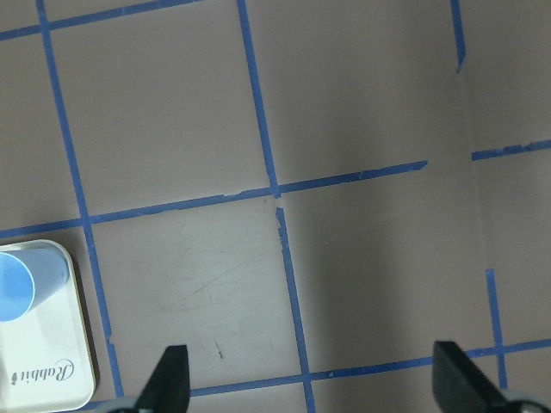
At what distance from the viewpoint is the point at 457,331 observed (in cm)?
49.1

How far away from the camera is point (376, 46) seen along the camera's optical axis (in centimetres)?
46.8

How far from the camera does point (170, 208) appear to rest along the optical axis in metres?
0.493

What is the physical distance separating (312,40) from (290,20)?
35 mm

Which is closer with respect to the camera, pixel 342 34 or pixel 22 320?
pixel 342 34

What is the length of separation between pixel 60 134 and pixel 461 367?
1.670ft

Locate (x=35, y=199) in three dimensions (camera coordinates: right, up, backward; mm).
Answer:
(-303, 11, -499)

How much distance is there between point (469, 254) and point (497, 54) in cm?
23.7

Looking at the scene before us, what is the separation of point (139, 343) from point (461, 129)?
0.477m

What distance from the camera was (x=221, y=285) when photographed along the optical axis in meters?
0.498

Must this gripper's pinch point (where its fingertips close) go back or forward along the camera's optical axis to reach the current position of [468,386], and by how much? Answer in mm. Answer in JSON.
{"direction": "back", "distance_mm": 43}

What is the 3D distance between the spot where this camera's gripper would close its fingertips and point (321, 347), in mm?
361

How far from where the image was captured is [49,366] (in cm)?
51.3

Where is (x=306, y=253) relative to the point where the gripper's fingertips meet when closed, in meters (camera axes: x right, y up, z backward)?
(0.022, 0.002, -0.330)

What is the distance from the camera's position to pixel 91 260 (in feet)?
1.647

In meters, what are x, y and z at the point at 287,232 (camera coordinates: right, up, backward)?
(0.011, -0.030, -0.489)

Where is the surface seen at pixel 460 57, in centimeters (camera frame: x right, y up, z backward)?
(21.3, 17.6, -46.5)

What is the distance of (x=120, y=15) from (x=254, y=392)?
19.39 inches

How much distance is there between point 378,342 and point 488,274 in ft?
0.514

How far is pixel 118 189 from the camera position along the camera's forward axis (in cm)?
49.4

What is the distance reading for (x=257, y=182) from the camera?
0.486 meters

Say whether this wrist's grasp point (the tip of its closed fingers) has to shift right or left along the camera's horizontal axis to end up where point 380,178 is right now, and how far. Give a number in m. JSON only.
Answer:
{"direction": "right", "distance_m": 0.110}

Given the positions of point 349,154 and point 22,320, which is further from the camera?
point 22,320

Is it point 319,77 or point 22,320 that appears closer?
point 319,77

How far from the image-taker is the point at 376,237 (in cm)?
48.6
